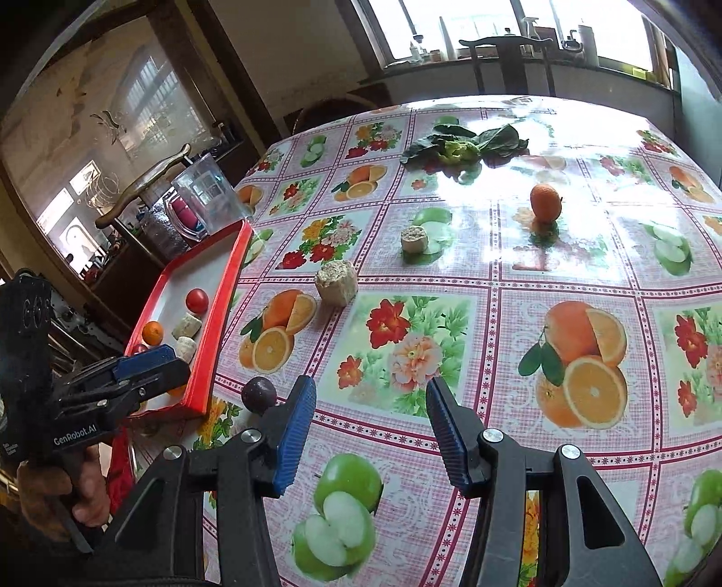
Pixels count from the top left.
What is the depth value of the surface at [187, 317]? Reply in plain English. Looks like 27.1 cm.
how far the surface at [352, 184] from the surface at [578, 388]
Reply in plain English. That's roughly 36.6 cm.
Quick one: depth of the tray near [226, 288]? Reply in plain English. 28.7 cm from the camera.
